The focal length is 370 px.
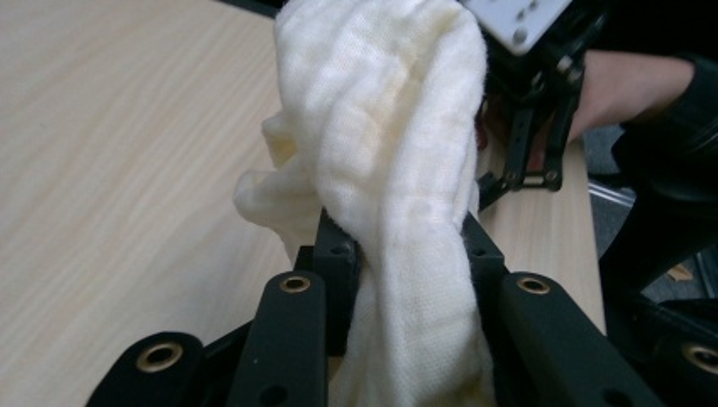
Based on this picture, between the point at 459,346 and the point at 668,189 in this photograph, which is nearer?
the point at 459,346

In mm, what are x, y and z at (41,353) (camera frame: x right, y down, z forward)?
(-147, 70, 169)

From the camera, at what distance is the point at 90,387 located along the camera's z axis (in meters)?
0.165

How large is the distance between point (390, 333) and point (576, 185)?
0.960 feet

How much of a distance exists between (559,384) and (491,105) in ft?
0.950

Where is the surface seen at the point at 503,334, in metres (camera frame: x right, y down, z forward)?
(0.028, 0.026, 0.071)

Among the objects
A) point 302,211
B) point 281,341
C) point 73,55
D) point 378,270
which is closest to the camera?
point 281,341

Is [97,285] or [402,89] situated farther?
[97,285]

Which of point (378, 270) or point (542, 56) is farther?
point (542, 56)

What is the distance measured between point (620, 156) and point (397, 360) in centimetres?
35.7

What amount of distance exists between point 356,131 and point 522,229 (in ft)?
0.697

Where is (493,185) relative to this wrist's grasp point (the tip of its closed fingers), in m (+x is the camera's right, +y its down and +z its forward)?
(0.074, -0.017, 0.115)

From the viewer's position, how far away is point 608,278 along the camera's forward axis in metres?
0.353

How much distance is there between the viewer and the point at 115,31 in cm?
32.0

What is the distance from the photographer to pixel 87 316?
18.2 cm

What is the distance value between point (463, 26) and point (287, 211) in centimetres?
8.3

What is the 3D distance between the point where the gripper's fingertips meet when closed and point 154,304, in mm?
147

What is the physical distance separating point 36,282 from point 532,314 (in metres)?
0.232

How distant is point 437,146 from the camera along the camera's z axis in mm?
84

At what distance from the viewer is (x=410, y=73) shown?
97 millimetres

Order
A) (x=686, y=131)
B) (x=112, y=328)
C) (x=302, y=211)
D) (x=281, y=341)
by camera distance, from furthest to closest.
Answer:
(x=686, y=131), (x=112, y=328), (x=302, y=211), (x=281, y=341)

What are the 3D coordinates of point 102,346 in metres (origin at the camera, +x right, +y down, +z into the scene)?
(-0.123, 0.069, 0.175)

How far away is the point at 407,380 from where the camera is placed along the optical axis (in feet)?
0.216

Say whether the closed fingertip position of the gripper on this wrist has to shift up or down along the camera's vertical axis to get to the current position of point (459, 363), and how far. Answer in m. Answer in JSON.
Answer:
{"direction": "down", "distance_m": 0.023}

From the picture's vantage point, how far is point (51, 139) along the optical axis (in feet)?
0.789

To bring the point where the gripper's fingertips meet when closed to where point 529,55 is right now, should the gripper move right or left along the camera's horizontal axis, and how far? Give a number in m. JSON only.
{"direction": "right", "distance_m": 0.084}

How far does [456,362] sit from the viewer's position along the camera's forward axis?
0.066 metres
